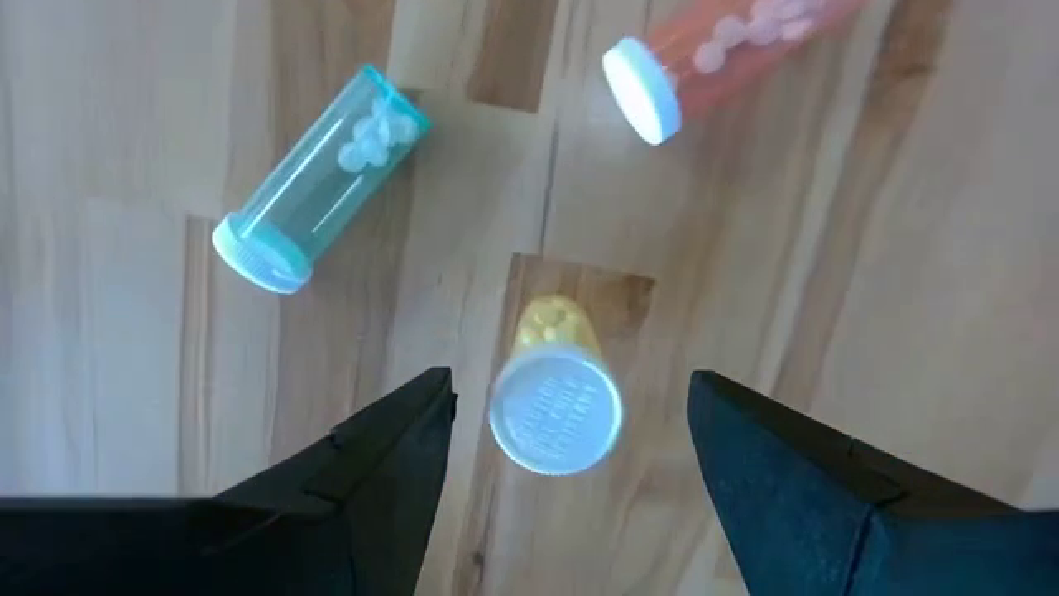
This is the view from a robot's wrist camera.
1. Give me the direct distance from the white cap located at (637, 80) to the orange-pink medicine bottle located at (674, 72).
approximately 1.3 cm
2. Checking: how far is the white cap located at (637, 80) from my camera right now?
approximately 13.6 cm
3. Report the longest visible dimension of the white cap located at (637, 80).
approximately 2.7 cm
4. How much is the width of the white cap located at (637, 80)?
approximately 1.4 cm
